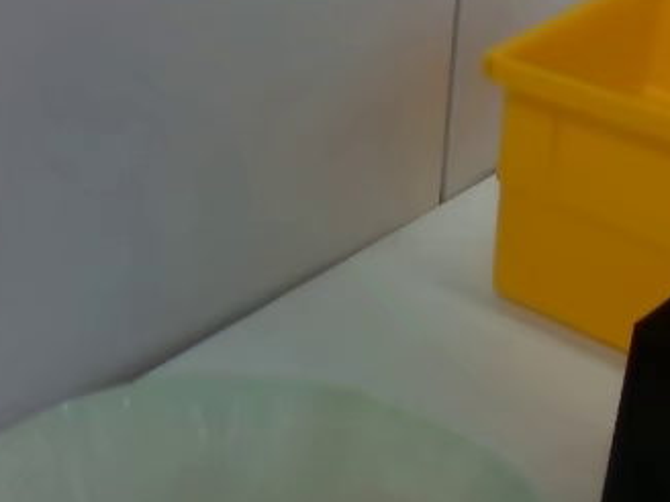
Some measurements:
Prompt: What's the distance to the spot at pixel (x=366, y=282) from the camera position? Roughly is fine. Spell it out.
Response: Fifty-seven centimetres.

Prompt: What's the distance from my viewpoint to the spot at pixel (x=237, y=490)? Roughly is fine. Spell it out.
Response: Forty-two centimetres.

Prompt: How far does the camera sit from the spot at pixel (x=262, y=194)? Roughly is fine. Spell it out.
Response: Fifty-two centimetres.

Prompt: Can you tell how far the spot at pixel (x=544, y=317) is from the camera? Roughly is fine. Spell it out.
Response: Fifty-five centimetres.

